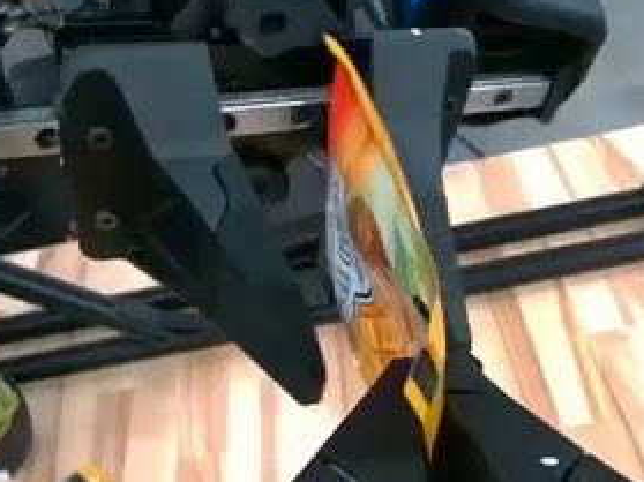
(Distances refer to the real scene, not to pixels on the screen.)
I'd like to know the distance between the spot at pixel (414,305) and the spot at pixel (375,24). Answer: 11.3 cm
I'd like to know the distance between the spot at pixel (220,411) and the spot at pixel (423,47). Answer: 51.7 cm
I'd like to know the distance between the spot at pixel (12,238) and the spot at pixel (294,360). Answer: 9.4 cm
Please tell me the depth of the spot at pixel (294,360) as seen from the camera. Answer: 14.1 cm
